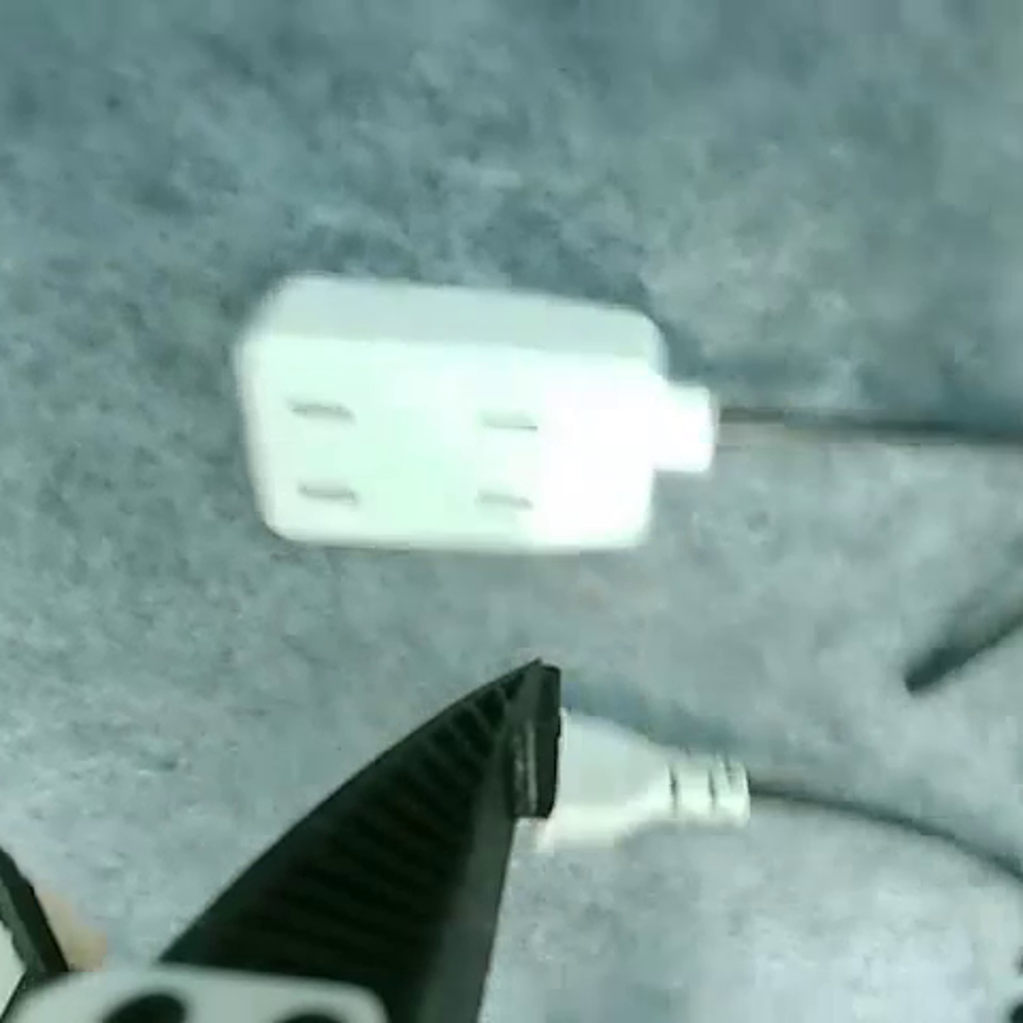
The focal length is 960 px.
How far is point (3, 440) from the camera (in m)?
0.136
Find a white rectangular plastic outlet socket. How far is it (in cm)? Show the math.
Pixel: (455, 416)
Opposite edges: (241, 406), (717, 431)
Apparent span = √((717 − 241)² + (431 − 406)²) = 477 px
Real span ≈ 6.0 cm
Distance = focal length × real span ÷ apparent span = 960 × 6.0 ÷ 477 = 12.1 cm
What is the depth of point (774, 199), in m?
0.114
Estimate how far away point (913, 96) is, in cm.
10.7
